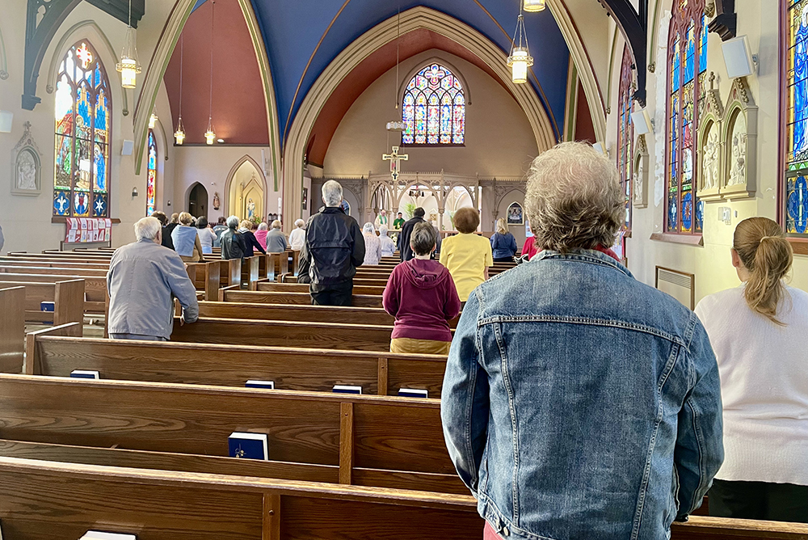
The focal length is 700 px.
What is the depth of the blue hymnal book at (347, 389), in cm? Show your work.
Edges: (332, 388), (362, 390)
True span ≈ 14.5 cm
Span in pixels = √((362 - 332)² + (390 - 388)²) = 30 px
Depth = focal length × true span / span in pixels = 700 × 14.5 / 30 = 338.3 cm
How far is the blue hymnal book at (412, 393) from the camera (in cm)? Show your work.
Edges: (398, 391), (428, 394)
True span ≈ 14.6 cm
Span in pixels = √((428 - 398)² + (394 - 391)²) = 30 px
Depth = focal length × true span / span in pixels = 700 × 14.6 / 30 = 340.7 cm
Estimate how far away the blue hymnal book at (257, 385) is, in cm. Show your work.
Edges: (244, 383), (274, 385)
True span ≈ 14.8 cm
Span in pixels = √((274 - 244)² + (385 - 383)²) = 30 px
Depth = focal length × true span / span in pixels = 700 × 14.8 / 30 = 345.3 cm
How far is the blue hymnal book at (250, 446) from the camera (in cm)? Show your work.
Edges: (228, 444), (267, 447)
True span ≈ 14.8 cm
Span in pixels = √((267 - 228)² + (447 - 444)²) = 39 px
Depth = focal length × true span / span in pixels = 700 × 14.8 / 39 = 265.6 cm
